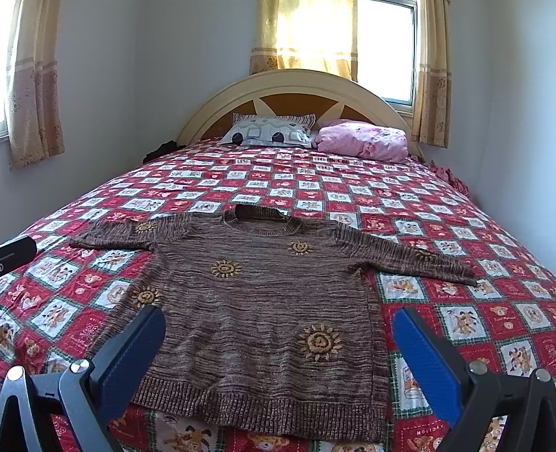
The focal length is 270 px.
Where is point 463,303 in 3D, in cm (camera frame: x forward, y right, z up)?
(37.2, 31.7, -13.2)

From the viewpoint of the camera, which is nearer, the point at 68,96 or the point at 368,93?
the point at 68,96

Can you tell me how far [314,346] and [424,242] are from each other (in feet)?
1.449

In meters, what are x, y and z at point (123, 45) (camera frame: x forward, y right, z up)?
(1.622, -1.291, 1.514)

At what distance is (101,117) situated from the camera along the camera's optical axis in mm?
1625

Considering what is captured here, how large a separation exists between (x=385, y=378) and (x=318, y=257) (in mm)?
278

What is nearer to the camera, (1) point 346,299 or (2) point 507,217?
(1) point 346,299

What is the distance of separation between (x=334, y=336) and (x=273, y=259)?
0.213 m

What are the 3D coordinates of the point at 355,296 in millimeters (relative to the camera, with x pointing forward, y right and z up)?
(395, 119, -108)

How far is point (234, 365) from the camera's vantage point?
11.29 inches

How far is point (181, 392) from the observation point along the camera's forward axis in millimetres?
248

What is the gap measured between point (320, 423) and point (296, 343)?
0.368 ft

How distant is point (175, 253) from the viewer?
0.506 meters

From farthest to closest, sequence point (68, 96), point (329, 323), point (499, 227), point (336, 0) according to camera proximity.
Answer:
point (336, 0) → point (68, 96) → point (499, 227) → point (329, 323)

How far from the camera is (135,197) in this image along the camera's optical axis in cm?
80.9

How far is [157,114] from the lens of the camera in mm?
2038

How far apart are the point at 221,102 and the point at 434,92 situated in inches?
63.54

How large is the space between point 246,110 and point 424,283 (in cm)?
182.8

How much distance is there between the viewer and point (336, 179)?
3.432 feet

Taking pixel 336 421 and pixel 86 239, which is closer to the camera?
pixel 336 421

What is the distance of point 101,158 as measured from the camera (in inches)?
67.17

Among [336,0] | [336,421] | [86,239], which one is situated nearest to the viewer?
[336,421]

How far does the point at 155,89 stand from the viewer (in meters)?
1.951
